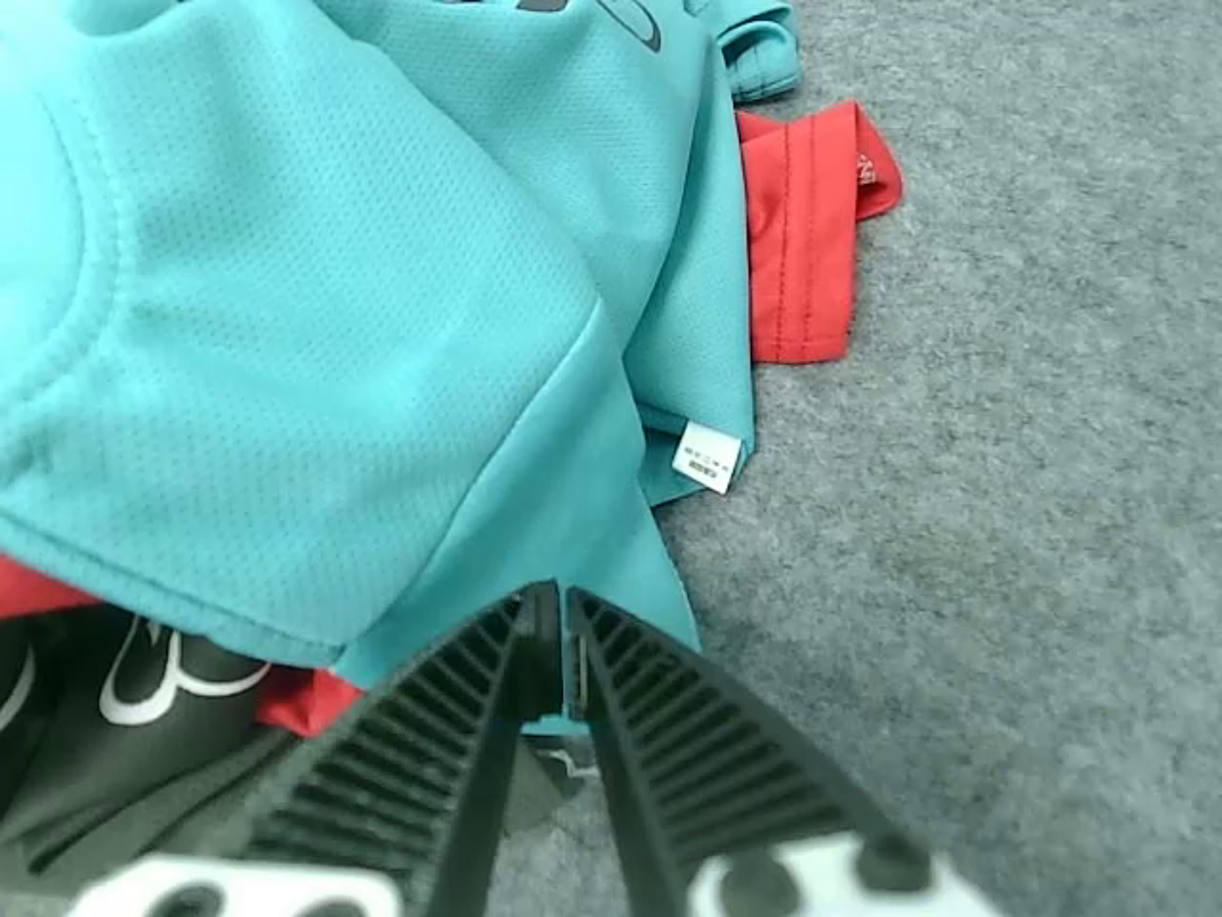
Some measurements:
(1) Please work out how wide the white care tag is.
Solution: 1.4 cm
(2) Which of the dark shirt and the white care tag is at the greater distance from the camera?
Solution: the white care tag
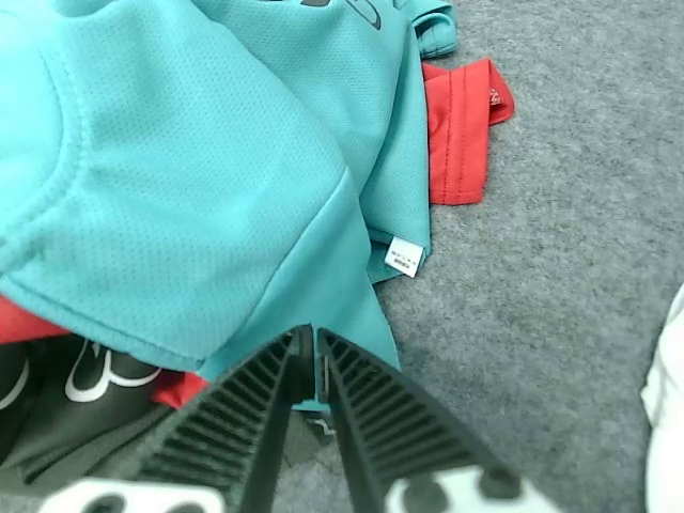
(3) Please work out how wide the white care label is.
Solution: 1.3 cm
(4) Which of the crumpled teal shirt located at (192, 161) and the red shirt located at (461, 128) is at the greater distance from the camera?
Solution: the red shirt
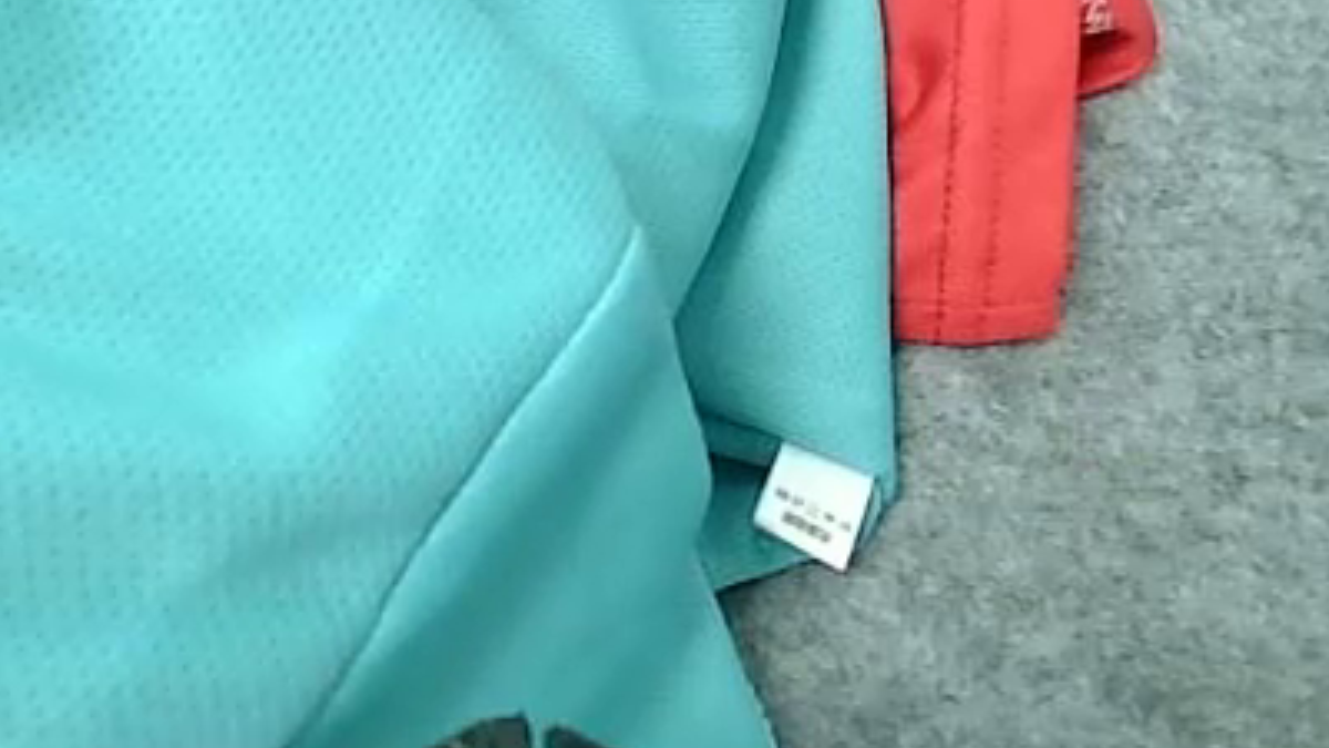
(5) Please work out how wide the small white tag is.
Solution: 1.4 cm
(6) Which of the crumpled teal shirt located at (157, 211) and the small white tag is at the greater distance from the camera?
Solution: the small white tag
